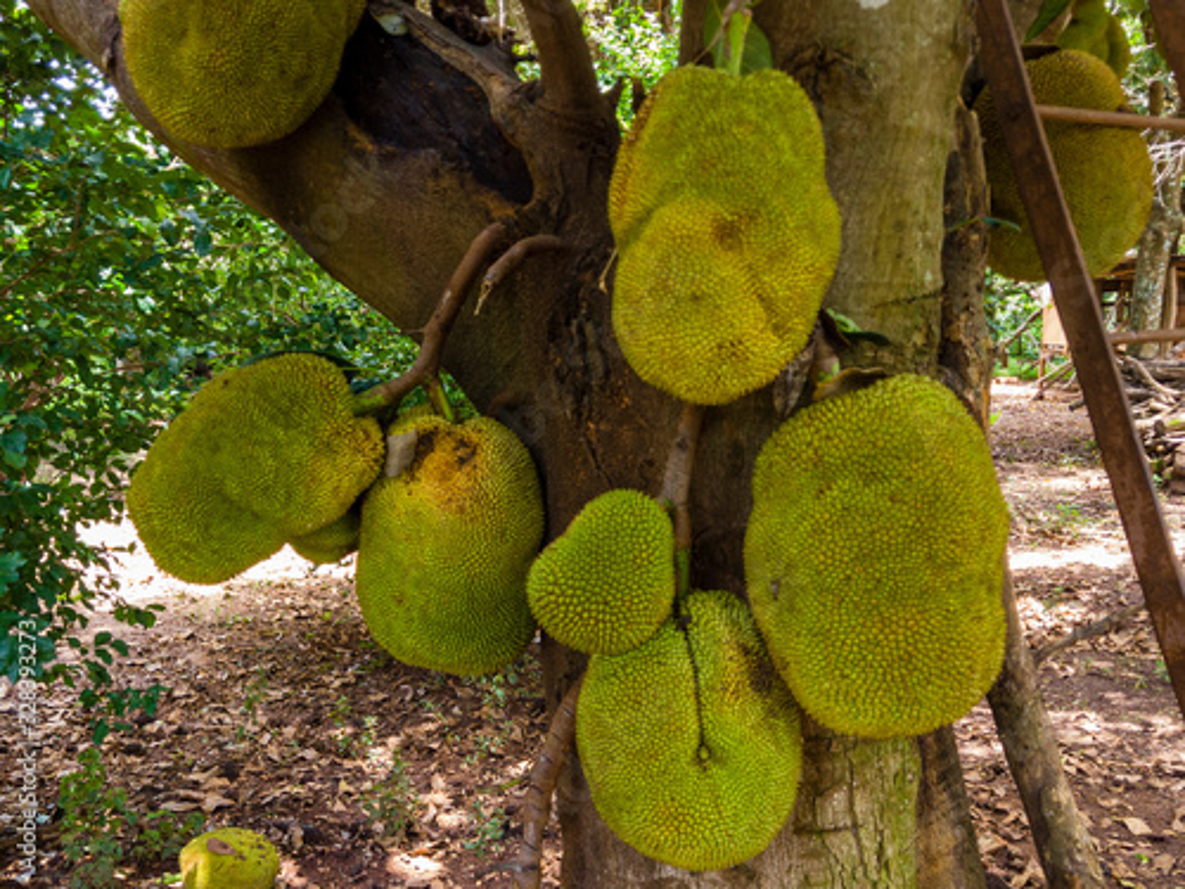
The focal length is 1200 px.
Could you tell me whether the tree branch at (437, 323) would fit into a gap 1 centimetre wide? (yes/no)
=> No
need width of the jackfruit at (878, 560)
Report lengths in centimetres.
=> 26.1 centimetres
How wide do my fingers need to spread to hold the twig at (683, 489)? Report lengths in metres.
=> 0.033 metres
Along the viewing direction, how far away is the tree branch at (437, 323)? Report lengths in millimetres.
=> 1579 millimetres
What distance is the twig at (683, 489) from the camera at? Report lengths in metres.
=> 1.366 metres
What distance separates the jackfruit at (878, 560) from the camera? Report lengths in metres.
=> 1.200 metres
